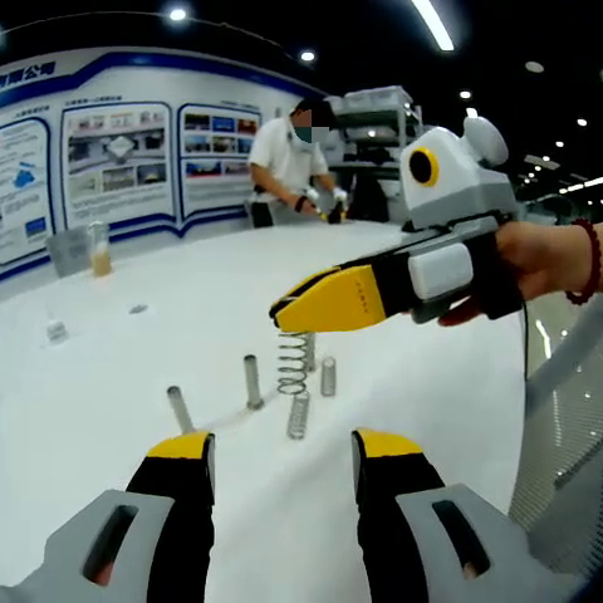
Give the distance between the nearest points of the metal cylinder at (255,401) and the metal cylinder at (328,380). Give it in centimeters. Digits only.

6.1

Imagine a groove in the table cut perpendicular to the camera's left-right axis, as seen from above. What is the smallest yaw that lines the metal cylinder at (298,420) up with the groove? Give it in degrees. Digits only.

5

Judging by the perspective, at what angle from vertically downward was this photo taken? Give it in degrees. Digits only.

67

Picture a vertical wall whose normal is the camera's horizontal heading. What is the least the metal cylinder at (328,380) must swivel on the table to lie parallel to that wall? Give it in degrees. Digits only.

86

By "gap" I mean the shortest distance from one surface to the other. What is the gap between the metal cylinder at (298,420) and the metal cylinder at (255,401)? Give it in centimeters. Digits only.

2.9

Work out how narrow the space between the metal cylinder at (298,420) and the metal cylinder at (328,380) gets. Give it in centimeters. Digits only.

1.6

